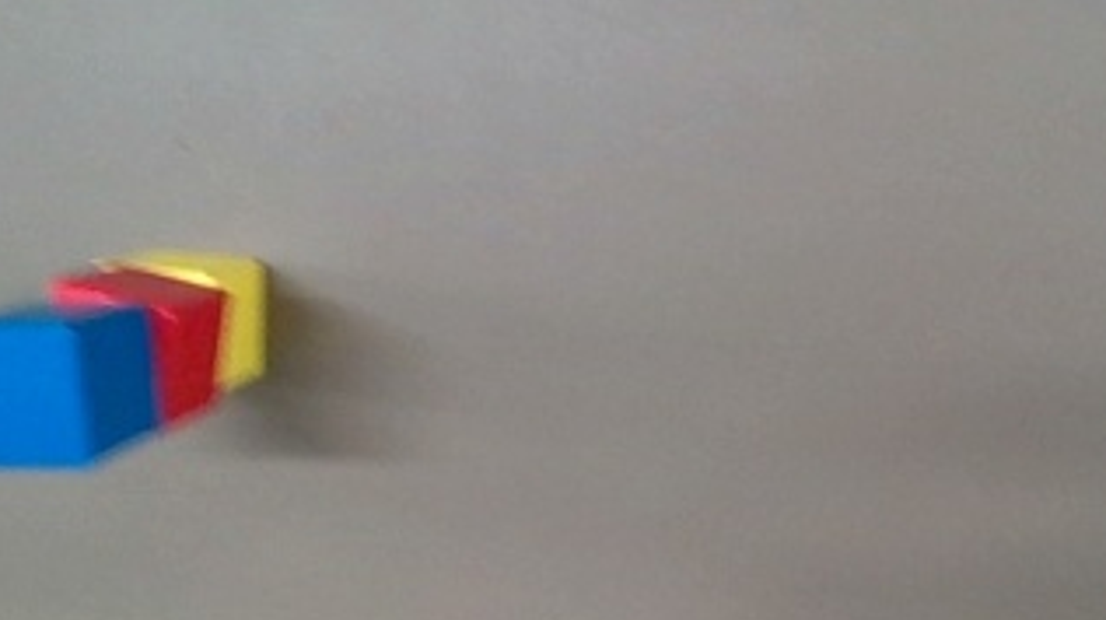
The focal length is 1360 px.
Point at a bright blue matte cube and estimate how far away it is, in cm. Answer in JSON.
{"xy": [50, 387], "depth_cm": 43.6}
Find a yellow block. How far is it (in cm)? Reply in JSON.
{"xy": [239, 274], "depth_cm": 56.0}
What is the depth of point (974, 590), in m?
0.56
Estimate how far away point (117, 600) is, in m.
0.62
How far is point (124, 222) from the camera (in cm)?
58.4
